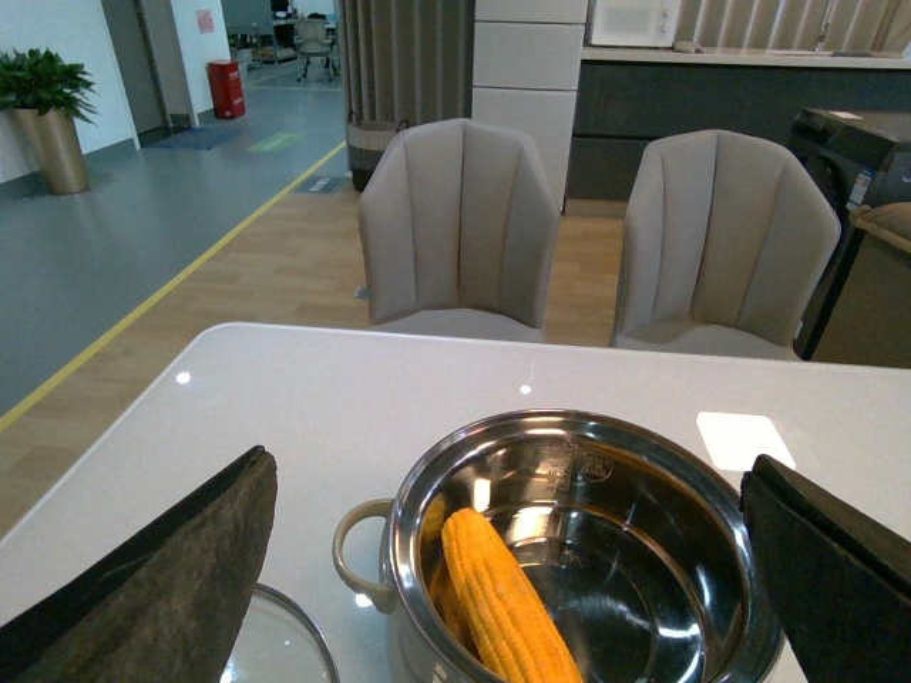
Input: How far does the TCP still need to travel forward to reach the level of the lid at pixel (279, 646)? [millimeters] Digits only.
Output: 178
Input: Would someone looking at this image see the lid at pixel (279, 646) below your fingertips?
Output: yes
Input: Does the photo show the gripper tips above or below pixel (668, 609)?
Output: above
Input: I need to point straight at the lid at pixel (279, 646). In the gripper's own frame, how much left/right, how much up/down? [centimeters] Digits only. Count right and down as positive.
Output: (-13.9, 33.7)
